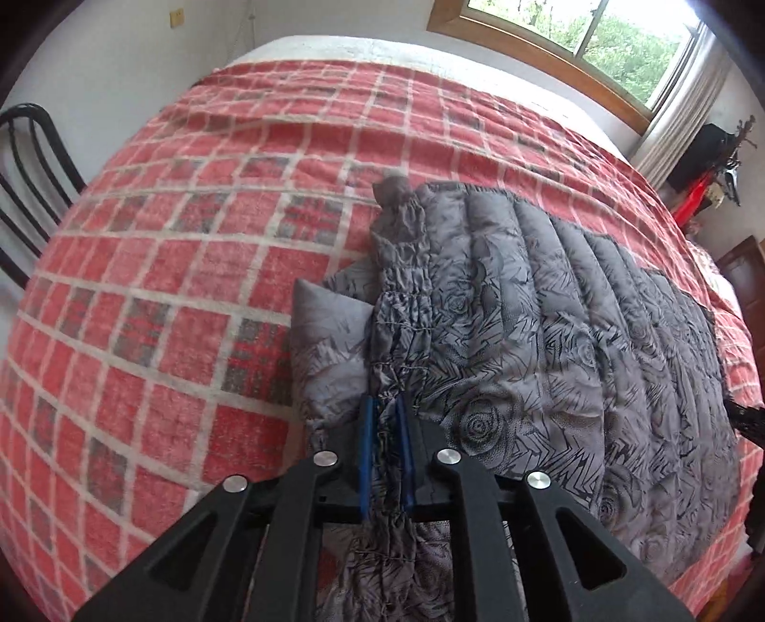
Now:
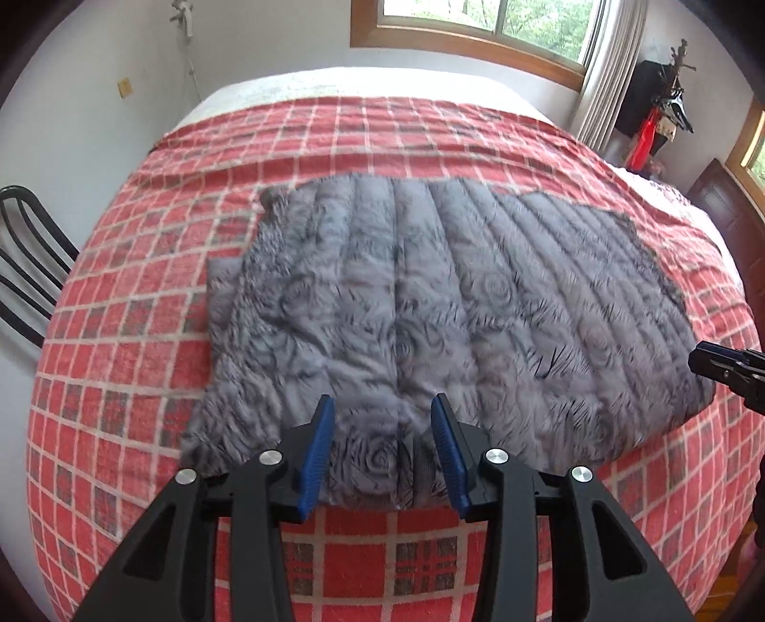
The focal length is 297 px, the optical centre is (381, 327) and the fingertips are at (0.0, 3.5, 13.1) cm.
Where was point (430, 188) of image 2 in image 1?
[588, 243]
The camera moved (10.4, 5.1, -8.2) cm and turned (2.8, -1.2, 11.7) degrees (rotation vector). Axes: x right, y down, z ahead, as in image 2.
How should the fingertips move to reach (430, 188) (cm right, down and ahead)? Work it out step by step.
Same point in image 1: (588, 243)
Lens distortion: too large to triangulate
Depth ≈ 24.9 cm
Right of the camera ≈ 4.5 cm
Down from the camera ≈ -12.8 cm
Offset = (right, down, depth) - fingertips = (4.5, -12.8, 24.9) - (0.0, 3.5, 13.1) = (4.5, -16.3, 11.8) cm
If I closed now, would that point be between the fingertips? no
